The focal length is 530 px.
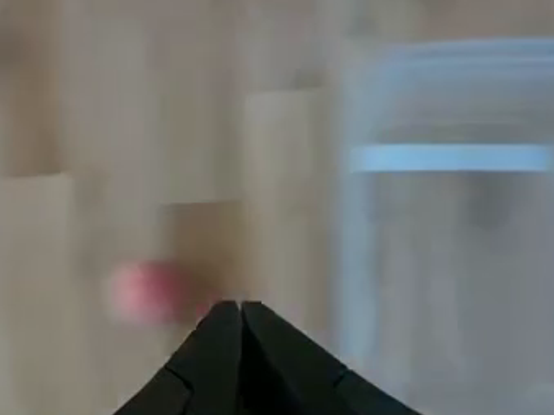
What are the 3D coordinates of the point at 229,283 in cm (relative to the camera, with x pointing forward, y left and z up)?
(25.3, 2.3, -3.7)

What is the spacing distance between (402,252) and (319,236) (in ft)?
0.13

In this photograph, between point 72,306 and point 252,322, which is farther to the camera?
point 72,306

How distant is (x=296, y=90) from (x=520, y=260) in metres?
0.13

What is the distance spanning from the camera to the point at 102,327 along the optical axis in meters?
0.25

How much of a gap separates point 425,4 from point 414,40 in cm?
1.7

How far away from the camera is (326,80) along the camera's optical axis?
257 millimetres

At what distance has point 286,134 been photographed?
0.26 metres

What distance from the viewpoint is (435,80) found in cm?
25.9

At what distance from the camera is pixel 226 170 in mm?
254

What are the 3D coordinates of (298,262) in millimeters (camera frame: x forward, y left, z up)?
(255, -9, -26)

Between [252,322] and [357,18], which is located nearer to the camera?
[252,322]

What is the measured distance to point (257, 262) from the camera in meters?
0.25

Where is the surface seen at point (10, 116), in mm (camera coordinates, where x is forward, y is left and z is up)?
(247, 131, 45)

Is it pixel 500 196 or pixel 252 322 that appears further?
pixel 500 196

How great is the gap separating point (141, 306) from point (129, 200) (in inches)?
2.03

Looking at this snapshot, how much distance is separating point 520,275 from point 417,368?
0.06 metres

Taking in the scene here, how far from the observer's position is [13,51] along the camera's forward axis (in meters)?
0.25

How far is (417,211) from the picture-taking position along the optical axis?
258 mm

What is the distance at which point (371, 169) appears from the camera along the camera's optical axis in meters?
0.26

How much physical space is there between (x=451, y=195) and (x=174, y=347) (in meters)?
0.15
